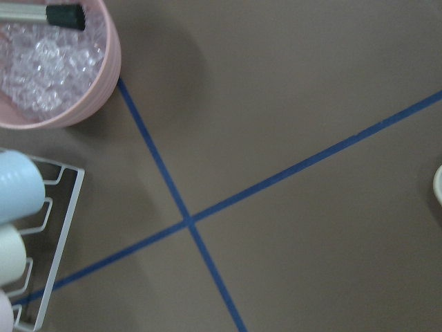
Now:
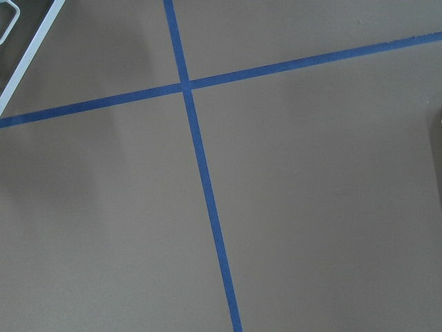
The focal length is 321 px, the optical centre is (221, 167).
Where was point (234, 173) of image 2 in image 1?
[248, 288]
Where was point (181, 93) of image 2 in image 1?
[186, 228]
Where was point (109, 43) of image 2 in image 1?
[122, 202]
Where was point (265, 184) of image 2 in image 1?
[278, 291]
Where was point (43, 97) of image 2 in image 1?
[82, 259]
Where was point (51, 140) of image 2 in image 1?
[94, 291]
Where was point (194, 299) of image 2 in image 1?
out of view
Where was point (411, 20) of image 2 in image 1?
[372, 108]
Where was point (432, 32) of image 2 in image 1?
[397, 113]
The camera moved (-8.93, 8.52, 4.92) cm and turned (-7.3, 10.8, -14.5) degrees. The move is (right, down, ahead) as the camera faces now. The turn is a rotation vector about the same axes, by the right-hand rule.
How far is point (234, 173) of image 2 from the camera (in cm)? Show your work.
In image 1: (248, 288)
Lens distortion: small
Corrected for the turn = (248, 288) rotated by (7.3, -10.8, 14.5) degrees = (163, 240)
Parallax in x = 163 - 234 = -71 px
Pixels from centre = 163 - 221 = -58 px
Depth = (focal length * move right - pixels from centre * move ahead) / parallax = (321 * (-8.93) - (-58) * 4.92) / (-71) = (-2866.53 - (-285.36)) / (-71) = -2581.17 / (-71) = 36.4 cm
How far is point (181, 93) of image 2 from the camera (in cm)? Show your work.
In image 1: (186, 228)
Lens distortion: small
Corrected for the turn = (186, 228) rotated by (7.3, -10.8, 14.5) degrees = (115, 170)
Parallax in y = 170 - 93 = 77 px
Pixels from centre = 170 - 167 = 3 px
Depth = (focal length * move down - pixels from centre * move ahead) / parallax = (321 * 8.52 - 3 * 4.92) / 77 = (2734.92 - 14.76) / 77 = 2720.16 / 77 = 35.3 cm
